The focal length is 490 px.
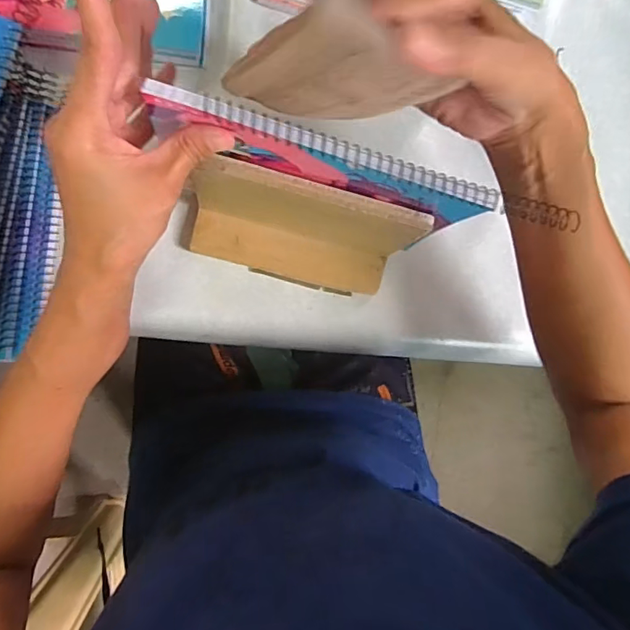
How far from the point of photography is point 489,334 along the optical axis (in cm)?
44.8

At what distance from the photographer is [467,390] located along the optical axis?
1.371m

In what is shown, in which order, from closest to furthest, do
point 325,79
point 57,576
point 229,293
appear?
point 325,79, point 229,293, point 57,576

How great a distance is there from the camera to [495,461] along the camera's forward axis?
1337 mm

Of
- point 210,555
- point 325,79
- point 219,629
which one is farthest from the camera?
point 210,555

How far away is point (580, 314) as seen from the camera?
12.52 inches

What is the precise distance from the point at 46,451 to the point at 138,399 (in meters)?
0.292

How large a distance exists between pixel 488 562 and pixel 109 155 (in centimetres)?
29.5

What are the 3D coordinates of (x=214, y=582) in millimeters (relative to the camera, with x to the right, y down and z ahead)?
(-54, 143, 265)

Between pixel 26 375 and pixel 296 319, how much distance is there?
20.5cm

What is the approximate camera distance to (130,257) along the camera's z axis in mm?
268

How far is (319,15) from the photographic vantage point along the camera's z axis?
178mm

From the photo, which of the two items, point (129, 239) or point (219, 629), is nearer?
point (219, 629)

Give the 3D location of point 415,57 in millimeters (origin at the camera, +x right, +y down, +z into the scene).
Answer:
(41, -105, 201)

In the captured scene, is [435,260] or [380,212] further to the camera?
[435,260]

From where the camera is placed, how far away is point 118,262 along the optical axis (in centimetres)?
26.5

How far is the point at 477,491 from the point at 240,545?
1221 millimetres

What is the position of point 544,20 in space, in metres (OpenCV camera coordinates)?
(0.216, -0.277, 0.466)

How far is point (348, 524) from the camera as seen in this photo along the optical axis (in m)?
0.300

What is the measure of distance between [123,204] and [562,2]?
457mm

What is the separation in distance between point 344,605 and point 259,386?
40.0cm

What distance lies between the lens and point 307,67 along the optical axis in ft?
0.667

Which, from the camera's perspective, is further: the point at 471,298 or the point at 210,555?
the point at 471,298
